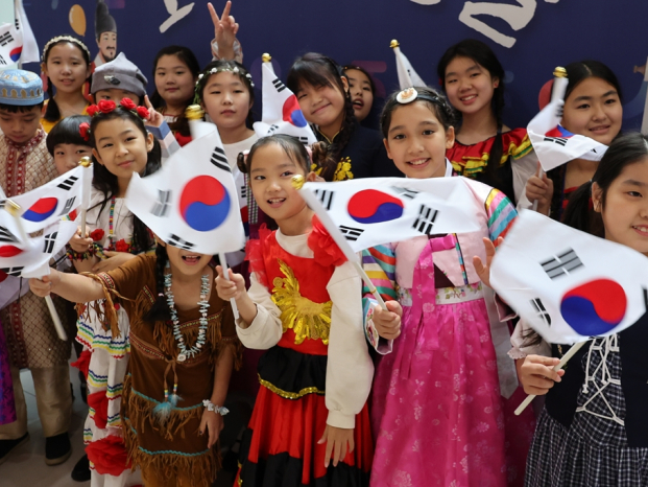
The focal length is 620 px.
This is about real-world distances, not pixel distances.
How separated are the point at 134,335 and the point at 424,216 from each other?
1.25m

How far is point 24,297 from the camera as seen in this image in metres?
2.85

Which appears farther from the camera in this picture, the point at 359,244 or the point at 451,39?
the point at 451,39

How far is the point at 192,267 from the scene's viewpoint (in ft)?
6.88

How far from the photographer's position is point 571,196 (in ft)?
5.99

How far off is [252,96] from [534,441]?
187cm

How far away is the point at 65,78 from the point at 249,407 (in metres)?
2.15

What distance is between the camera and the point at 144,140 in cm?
247

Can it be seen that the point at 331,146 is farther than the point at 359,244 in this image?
Yes

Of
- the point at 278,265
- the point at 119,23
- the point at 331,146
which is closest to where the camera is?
the point at 278,265

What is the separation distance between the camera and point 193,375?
7.31 ft

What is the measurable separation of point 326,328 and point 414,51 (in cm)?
150

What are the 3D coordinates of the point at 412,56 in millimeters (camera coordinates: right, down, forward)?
(410, -860, 2846)

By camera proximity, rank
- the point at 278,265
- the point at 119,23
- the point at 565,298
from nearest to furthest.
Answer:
the point at 565,298 → the point at 278,265 → the point at 119,23

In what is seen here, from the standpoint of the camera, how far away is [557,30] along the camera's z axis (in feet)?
8.14

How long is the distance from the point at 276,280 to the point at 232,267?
644 mm

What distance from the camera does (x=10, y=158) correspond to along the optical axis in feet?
9.66

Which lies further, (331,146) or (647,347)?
(331,146)

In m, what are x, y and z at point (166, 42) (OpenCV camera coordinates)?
(-0.96, -1.23, 3.78)

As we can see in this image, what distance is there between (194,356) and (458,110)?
1.43 m

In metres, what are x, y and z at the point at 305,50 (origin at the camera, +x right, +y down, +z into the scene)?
(-0.10, -1.00, 3.19)

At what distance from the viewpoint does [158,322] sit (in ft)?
7.16

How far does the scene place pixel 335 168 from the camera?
100 inches
